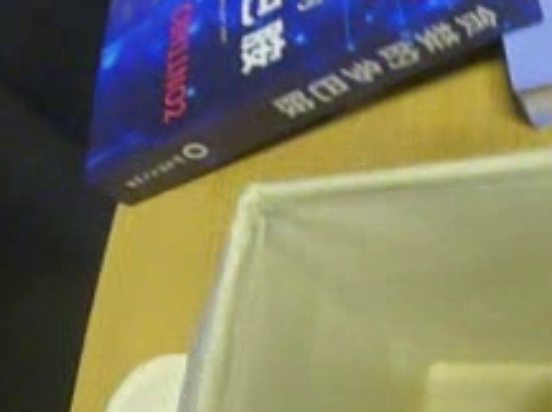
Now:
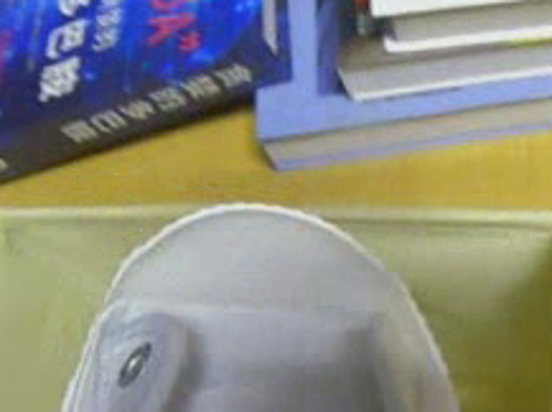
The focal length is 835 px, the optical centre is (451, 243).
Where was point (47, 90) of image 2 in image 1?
[249, 61]
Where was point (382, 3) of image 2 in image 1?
out of view
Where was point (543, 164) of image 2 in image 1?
out of view
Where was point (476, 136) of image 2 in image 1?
out of view
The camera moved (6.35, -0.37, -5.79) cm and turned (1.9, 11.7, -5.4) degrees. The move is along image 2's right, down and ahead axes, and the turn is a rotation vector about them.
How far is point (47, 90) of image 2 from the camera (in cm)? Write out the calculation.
Same point in image 1: (249, 61)
Lens distortion: too large to triangulate
Depth ≈ 44.4 cm
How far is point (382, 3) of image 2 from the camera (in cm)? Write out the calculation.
Same point in image 1: out of view, so can't triangulate
Depth ≈ 37.7 cm
